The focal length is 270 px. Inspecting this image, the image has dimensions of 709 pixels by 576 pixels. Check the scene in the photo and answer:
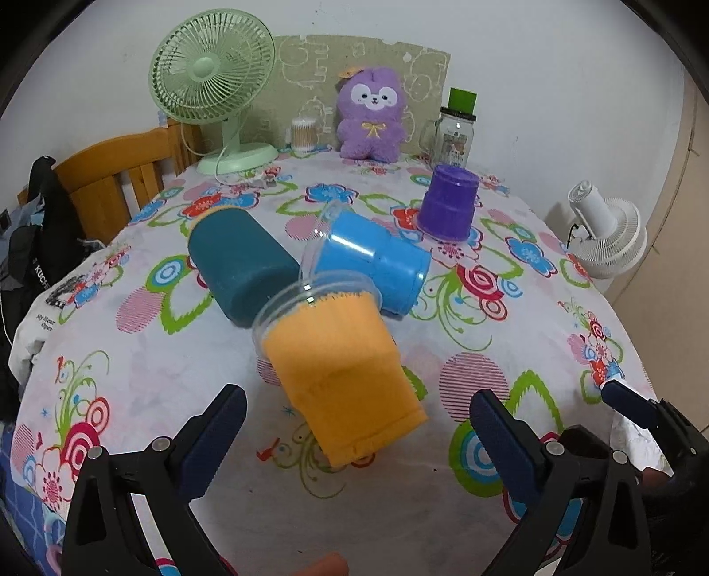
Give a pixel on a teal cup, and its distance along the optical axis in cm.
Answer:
(242,262), 16.8 cm

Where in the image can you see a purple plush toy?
[370, 115]

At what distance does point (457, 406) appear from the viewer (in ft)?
0.54

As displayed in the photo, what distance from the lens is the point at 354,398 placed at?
0.11m

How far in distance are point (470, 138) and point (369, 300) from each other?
1.553ft

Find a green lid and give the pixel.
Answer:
(462,100)

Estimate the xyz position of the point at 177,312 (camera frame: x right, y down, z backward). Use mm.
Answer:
(-153, 3, -196)

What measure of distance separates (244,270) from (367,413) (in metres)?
0.12

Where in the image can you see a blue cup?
[370, 262]

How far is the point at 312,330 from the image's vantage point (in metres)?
0.12

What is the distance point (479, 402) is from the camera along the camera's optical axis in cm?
10.2

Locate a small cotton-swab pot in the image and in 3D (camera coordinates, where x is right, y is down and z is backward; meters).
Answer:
(304, 133), at (-0.111, -0.371, -0.482)

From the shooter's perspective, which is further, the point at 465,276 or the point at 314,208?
the point at 314,208

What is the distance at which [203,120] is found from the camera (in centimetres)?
32.2

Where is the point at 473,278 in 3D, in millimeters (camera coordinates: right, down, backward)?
(116, -30, -254)

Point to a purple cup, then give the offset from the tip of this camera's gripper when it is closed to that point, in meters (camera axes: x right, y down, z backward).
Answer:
[448, 204], offset (0.098, -0.147, -0.135)

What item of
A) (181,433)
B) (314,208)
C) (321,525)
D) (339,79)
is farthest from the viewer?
(339,79)

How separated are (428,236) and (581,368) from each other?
222mm

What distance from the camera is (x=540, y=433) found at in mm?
149

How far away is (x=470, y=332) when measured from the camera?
0.684ft

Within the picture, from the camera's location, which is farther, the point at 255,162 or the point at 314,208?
the point at 255,162

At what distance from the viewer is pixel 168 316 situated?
0.19 m

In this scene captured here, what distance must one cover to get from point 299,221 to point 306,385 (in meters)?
0.23
